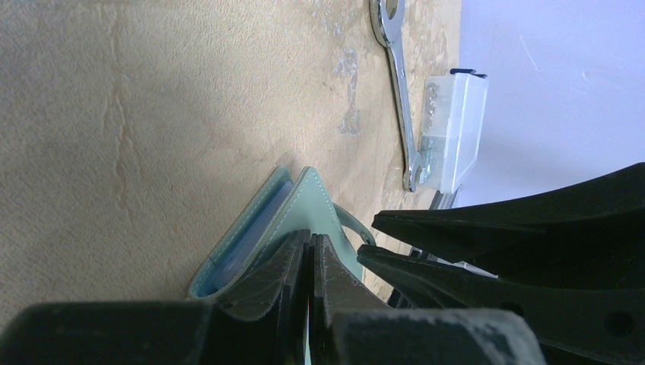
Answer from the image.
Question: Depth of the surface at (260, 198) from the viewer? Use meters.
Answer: 0.157

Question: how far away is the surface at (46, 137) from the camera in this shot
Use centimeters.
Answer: 8.3

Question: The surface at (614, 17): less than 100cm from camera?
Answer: Yes

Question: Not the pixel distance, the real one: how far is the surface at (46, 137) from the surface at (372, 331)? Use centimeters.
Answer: 9.6

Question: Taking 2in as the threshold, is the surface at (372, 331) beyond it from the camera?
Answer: No

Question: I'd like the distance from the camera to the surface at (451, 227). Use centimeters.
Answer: 16.6

